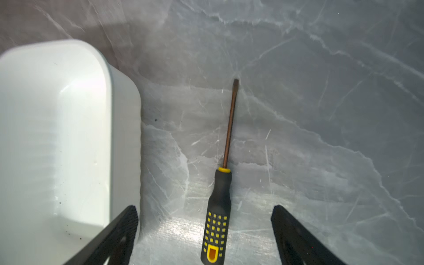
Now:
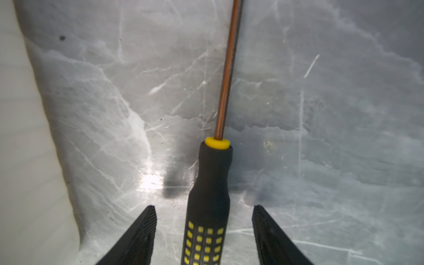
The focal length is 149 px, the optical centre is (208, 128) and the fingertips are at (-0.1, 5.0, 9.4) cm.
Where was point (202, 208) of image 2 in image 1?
[216, 203]
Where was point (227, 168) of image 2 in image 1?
[229, 183]
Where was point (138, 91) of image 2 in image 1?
[186, 143]
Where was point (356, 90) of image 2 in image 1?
[292, 145]
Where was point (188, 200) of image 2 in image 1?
[208, 205]
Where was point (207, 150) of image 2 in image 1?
[218, 173]
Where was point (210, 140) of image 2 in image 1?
[220, 168]
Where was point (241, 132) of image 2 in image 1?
[236, 165]
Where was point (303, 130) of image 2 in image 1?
[269, 165]
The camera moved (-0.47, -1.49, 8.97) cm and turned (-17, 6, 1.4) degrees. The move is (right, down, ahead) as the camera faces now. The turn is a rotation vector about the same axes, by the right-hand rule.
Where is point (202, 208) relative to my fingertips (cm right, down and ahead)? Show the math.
In image 1: (216, 203)
Lens distortion: small
With the camera's turn undone = (216, 203) rotated by (17, -6, -1.4) degrees = (201, 153)
Parallax in y = 153 − 208 = -55 px
Pixels from centre = 153 − 128 = 25 px
Depth = (focal length × move down − pixels from centre × move ahead) ÷ parallax = (149 × (-1.49) − 25 × 8.97) ÷ (-55) = (-222.01 − 224.25) ÷ (-55) = -446.26 ÷ (-55) = 8.1 cm
Right of the camera ≈ -0.3 cm
Down from the camera ≈ 4.1 cm
From the fingertips = (right, down, depth) − fingertips = (-0.3, 4.1, 8.1) − (-0.1, 5.0, 9.4) = (-0.2, -0.9, -1.3) cm
Is that point where the fingertips would close? maybe
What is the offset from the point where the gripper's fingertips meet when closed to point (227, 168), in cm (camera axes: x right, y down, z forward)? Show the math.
In image 1: (229, 183)
Lens distortion: small, but non-square pixels can throw off triangulation
Depth ≈ 8.4 cm
Right of the camera ≈ 1.1 cm
Down from the camera ≈ 2.1 cm
From the fingertips = (right, down, depth) − fingertips = (1.1, 2.1, 8.4) − (-0.1, 5.0, 9.4) = (1.2, -2.9, -1.0) cm
Is that point where the fingertips would close? no
